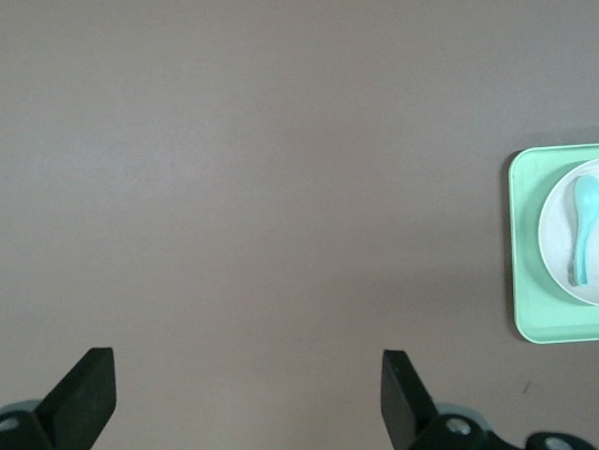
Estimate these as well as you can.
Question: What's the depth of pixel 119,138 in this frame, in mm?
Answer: The camera is 610 millimeters from pixel 119,138.

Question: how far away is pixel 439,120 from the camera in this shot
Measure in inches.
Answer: It's 24.6 inches away.

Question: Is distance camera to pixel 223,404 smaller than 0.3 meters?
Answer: no

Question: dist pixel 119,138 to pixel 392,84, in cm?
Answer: 38.0 centimeters

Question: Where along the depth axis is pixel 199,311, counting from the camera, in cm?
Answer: Looks like 63.3 centimeters.

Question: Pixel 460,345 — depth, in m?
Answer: 0.650 meters, roughly.

